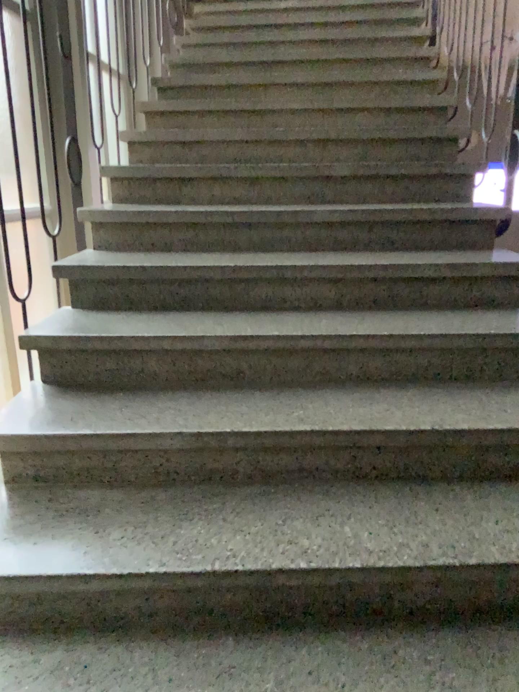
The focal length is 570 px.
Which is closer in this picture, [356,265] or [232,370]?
[232,370]

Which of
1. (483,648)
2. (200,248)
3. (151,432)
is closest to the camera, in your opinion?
(483,648)

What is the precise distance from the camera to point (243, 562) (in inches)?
45.0

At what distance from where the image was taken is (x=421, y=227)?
214 centimetres

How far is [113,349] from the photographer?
64.4 inches

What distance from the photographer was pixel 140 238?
2.17 m

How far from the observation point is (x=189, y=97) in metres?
2.94

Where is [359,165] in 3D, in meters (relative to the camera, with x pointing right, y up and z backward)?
(0.44, 0.76, -2.50)

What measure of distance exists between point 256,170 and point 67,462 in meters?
1.57

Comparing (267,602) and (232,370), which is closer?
(267,602)

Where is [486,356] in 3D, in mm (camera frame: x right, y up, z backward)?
(666, -54, -1662)

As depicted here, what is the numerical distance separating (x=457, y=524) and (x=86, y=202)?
1735 mm

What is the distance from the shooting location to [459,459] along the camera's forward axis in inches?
56.5

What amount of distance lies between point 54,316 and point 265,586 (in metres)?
1.11

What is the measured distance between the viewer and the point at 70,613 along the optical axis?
1182mm

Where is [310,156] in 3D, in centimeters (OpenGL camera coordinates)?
(24, 82, -256)

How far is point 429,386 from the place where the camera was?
165 cm

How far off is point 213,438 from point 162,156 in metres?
1.66

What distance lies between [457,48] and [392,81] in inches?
13.5

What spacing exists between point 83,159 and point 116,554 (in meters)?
1.58

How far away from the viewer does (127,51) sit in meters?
3.00

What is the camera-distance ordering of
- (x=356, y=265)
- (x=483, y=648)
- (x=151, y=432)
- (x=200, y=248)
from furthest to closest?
(x=200, y=248) → (x=356, y=265) → (x=151, y=432) → (x=483, y=648)

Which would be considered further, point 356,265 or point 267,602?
point 356,265
